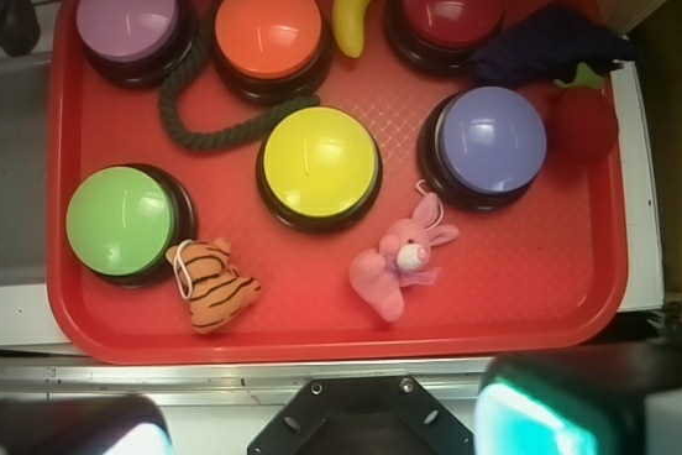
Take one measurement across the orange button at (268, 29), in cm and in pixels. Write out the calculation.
Real size ≈ 7.0 cm
Opposite edges: (215, 29), (321, 29)
Size in pixels = 321 − 215 = 106 px
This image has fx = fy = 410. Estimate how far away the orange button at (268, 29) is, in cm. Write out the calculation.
Distance from the camera = focal length × real size / size in pixels = 410 × 7.0 / 106 = 27.1 cm
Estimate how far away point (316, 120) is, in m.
0.26
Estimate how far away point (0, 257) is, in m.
0.32
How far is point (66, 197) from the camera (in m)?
0.27
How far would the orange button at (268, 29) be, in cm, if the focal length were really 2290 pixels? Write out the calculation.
Distance from the camera = focal length × real size / size in pixels = 2290 × 7.0 / 106 = 151.2 cm
